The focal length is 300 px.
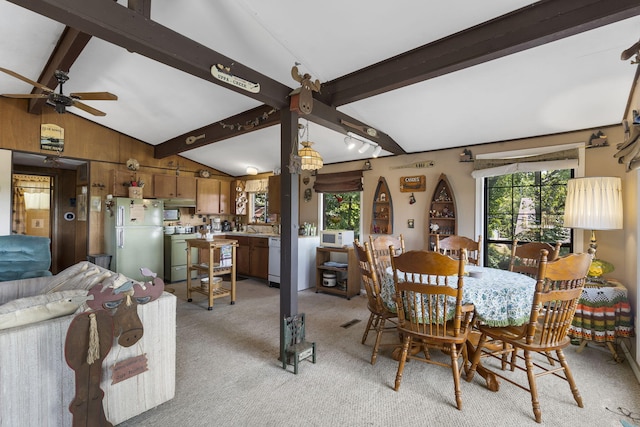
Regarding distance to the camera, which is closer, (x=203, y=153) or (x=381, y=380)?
(x=381, y=380)

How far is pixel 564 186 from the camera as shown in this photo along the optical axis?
140 inches

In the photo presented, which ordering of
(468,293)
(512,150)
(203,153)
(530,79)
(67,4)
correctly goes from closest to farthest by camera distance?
1. (67,4)
2. (468,293)
3. (530,79)
4. (512,150)
5. (203,153)

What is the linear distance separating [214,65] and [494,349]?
3.18 metres

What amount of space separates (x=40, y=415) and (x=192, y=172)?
560 cm

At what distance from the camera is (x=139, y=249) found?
5.26 m

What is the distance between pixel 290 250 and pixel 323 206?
312cm

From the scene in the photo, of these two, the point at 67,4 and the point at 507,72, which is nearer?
the point at 67,4

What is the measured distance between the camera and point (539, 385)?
2.33 m

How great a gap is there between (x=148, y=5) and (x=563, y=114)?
3.81 m

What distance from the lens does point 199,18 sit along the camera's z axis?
240cm

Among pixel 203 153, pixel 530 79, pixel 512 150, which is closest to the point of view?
pixel 530 79

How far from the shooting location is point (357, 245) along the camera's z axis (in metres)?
2.80

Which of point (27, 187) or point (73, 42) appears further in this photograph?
point (27, 187)

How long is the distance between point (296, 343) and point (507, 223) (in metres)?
3.11

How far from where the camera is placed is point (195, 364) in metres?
2.58

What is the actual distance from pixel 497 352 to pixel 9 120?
6.72m

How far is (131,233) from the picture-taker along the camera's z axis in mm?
5160

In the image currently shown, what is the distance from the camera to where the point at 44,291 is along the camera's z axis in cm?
242

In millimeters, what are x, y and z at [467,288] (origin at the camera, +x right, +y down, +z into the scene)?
(1087, 552, 2205)

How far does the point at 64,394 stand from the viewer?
5.31ft

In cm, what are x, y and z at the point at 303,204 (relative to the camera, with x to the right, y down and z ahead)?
(-33, -18, 603)

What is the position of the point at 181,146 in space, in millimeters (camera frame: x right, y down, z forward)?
(-2420, -1171, 5230)
